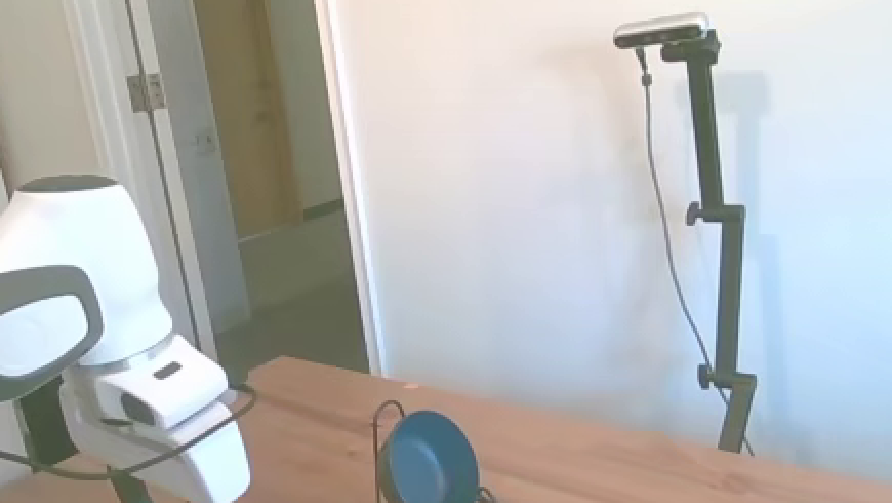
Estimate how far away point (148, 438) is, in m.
0.635
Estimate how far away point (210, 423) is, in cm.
60.0
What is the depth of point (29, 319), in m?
0.521
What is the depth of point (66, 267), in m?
0.546
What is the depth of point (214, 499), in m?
0.603
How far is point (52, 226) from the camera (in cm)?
55.0
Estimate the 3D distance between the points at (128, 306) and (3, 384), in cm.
10.3
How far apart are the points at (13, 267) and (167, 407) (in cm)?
14.0
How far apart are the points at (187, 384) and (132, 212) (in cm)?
13.2
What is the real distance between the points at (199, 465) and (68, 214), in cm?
20.0
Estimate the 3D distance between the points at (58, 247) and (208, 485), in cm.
20.1
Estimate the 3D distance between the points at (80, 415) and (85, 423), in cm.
0.9
